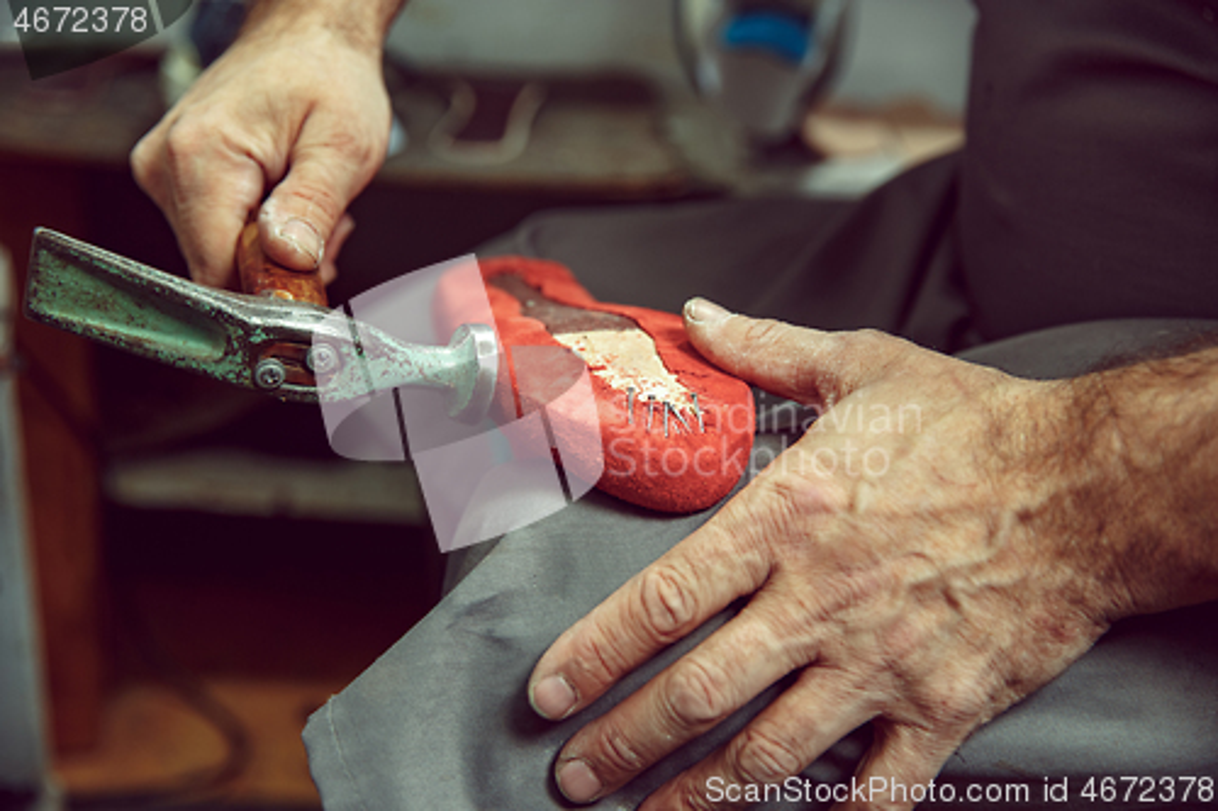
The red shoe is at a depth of 0.379m.
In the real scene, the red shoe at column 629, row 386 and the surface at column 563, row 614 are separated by 0.076m, point to point.
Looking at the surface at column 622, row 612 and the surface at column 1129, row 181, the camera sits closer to the surface at column 622, row 612.
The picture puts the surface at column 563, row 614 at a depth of 0.368m.
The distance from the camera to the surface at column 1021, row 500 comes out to 0.358m.
